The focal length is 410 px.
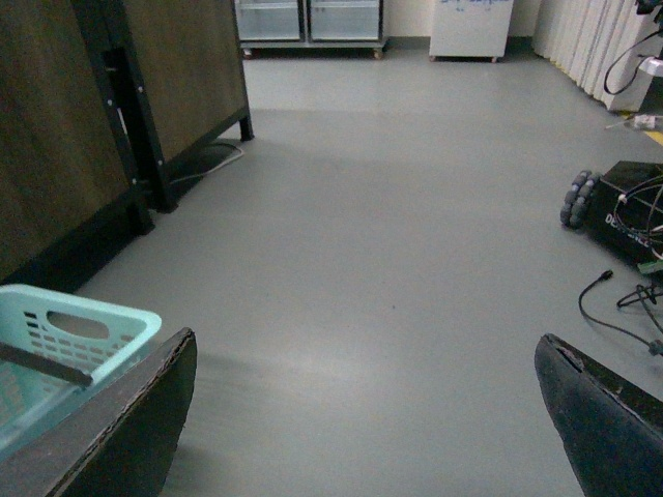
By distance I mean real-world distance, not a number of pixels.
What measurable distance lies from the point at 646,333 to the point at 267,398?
72.4cm

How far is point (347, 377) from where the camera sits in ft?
2.358

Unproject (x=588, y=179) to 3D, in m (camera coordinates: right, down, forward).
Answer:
(0.636, -0.183, 1.013)

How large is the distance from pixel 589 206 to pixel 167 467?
3.807ft

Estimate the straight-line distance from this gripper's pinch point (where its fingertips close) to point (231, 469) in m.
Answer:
0.587

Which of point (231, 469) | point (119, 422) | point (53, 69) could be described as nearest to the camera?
point (119, 422)

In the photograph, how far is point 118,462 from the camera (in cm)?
6.9

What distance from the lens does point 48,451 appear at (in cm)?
6.2

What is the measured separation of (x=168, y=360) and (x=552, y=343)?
3.33 inches

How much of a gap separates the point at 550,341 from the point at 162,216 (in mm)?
1252

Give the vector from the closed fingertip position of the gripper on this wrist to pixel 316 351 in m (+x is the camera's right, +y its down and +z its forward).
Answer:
(-0.036, 0.160, 0.667)

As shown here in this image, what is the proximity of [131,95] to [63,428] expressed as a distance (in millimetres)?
1153

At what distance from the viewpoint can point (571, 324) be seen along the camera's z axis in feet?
2.707

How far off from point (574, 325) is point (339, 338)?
47.6 centimetres

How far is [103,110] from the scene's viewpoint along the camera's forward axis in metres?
0.947

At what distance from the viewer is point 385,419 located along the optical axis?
2.128 ft

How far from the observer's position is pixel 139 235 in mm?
1123

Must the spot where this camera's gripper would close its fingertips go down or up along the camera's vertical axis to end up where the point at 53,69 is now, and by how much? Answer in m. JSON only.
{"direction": "up", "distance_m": 0.394}

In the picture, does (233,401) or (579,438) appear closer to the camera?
(579,438)

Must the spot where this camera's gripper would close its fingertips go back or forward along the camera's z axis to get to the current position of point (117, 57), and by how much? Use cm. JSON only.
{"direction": "forward", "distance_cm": 89.3}

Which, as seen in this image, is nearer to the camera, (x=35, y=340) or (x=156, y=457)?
(x=156, y=457)

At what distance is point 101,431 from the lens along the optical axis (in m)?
0.066

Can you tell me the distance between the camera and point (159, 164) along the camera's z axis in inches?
44.95

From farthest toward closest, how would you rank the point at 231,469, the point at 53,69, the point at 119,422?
the point at 53,69 → the point at 231,469 → the point at 119,422

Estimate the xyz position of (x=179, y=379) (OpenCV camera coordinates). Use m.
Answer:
(-0.033, 0.027, 0.088)

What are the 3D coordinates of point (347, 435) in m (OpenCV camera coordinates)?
(0.024, 0.279, 0.630)

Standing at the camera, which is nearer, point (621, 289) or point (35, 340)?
point (35, 340)
